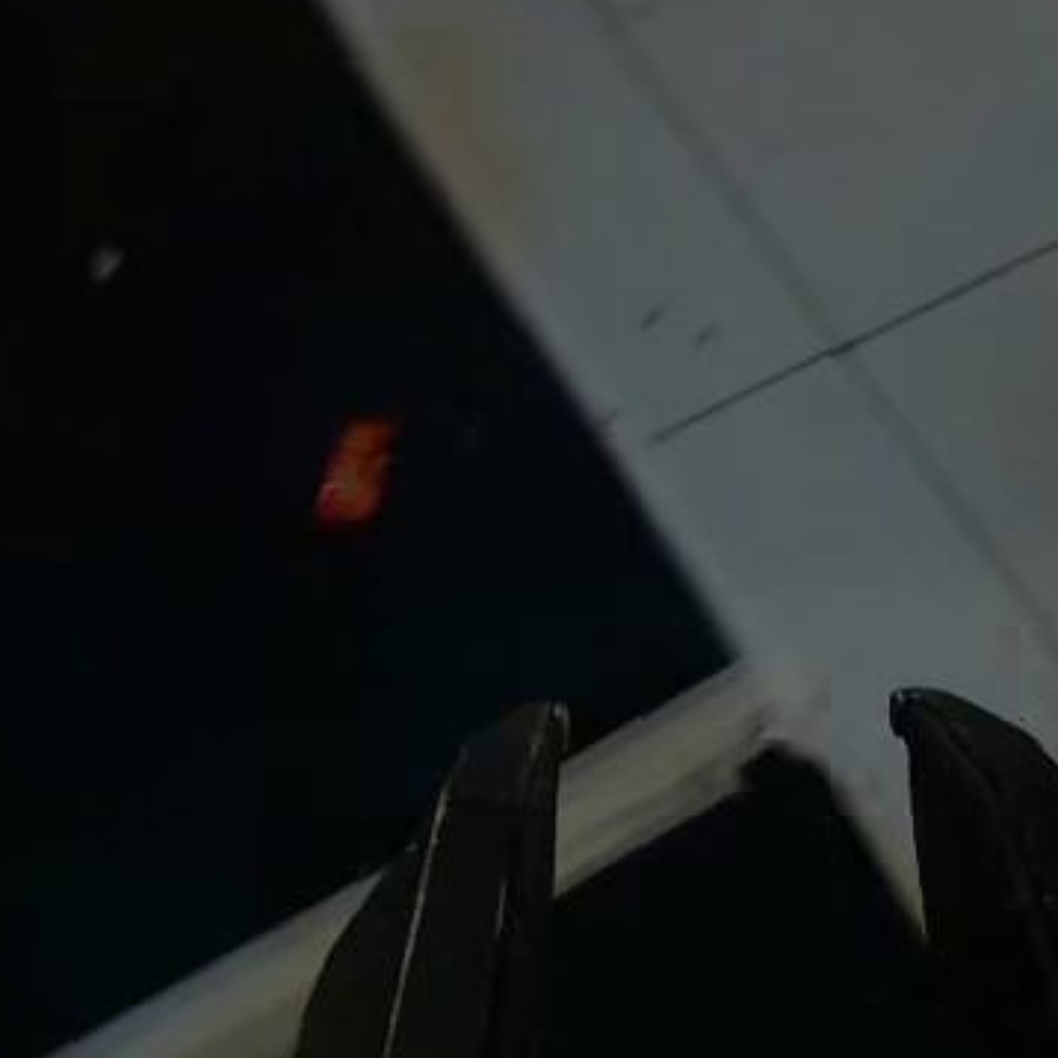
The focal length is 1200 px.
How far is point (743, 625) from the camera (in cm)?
83.7
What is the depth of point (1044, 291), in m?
0.907
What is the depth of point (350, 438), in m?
0.866
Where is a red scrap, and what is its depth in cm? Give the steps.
Location: (356, 462)
Endpoints: (342, 527), (367, 421)
Size in pixels = √((367 - 342)² + (527 - 421)²) = 109 px
Real size ≈ 8.2 cm
Depth = focal length × real size / size in pixels = 1200 × 8.2 / 109 = 90.3 cm
